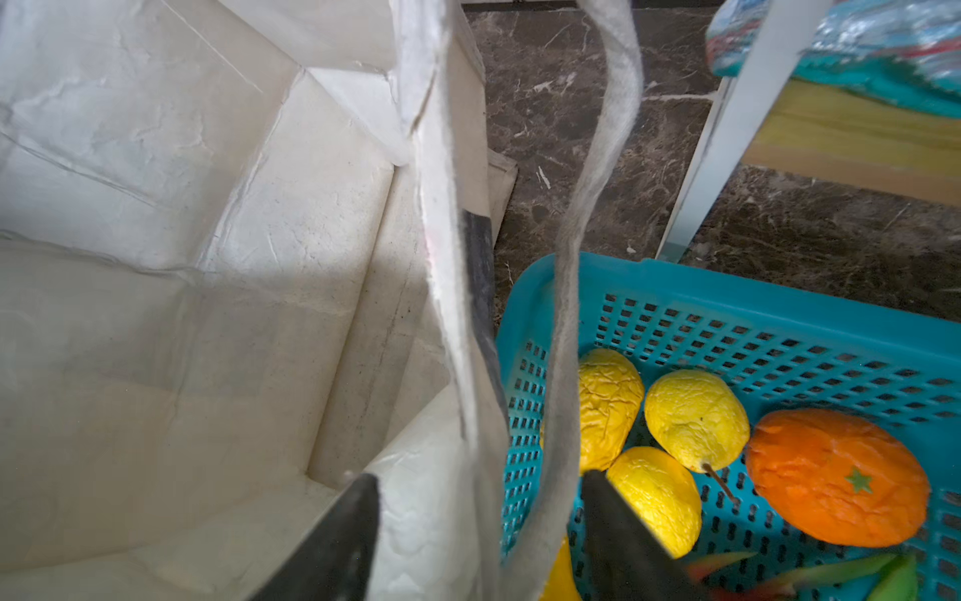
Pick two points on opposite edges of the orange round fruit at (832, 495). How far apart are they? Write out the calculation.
Actual size ~ 6.3 cm
Endpoints: (821, 539), (853, 416)
Size in the image = sqrt((853 - 821)**2 + (539 - 416)**2) = 127 px
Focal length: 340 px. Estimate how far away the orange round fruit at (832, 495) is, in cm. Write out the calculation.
Depth = focal length * actual size / size in the image = 340 * 6.3 / 127 = 16.9 cm
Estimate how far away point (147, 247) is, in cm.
20.8
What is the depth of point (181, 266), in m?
0.23
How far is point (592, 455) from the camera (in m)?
0.21
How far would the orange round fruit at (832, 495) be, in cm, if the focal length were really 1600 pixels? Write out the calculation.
Depth = focal length * actual size / size in the image = 1600 * 6.3 / 127 = 79.4 cm
